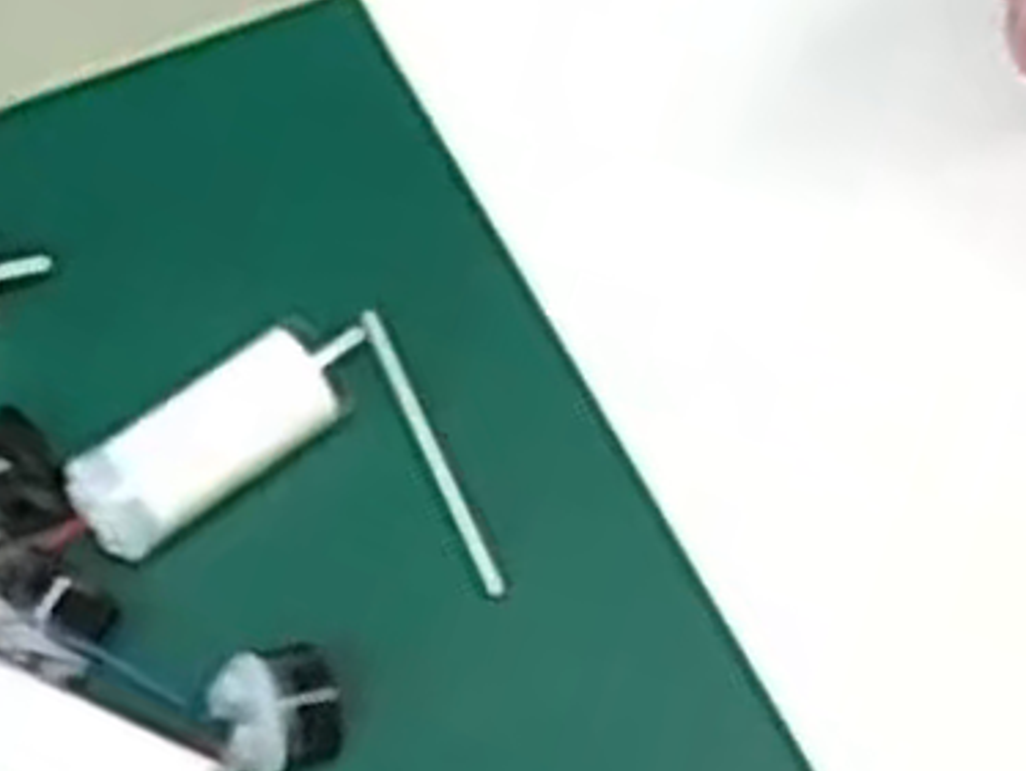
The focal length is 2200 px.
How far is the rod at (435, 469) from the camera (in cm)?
39.9
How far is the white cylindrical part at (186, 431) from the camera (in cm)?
40.0
